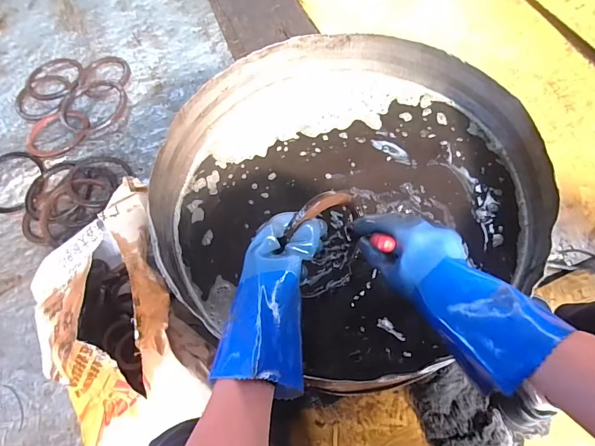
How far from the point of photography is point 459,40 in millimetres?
1091

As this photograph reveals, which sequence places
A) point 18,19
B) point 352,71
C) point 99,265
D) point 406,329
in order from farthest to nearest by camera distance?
1. point 18,19
2. point 99,265
3. point 352,71
4. point 406,329

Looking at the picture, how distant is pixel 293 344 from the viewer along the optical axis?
0.381 m

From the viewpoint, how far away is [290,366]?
366mm

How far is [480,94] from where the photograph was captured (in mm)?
634

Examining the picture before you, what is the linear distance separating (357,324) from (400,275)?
0.166m

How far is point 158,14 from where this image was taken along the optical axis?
120.1 centimetres

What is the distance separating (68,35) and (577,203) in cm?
148.7

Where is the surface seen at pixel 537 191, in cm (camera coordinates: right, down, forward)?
(36.3, -4.8, 57.7)

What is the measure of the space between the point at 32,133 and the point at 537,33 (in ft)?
4.799

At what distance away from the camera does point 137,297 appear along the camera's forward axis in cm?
57.9

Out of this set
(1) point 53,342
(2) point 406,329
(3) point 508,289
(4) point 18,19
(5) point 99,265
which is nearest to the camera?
(3) point 508,289

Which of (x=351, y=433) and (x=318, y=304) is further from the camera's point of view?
(x=351, y=433)

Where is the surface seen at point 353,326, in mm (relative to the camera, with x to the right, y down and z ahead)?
(79, 146, 537)

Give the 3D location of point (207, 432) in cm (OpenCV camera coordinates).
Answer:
(-7.5, 17.4, 31.7)

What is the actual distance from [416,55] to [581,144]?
2.031 ft

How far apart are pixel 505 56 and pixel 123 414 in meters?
1.276

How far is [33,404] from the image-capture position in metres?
0.770

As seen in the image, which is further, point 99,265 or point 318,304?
point 99,265

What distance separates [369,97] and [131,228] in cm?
48.6

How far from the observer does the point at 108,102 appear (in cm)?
105.2

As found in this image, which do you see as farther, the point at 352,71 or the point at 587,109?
the point at 587,109

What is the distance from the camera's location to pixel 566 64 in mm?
1081
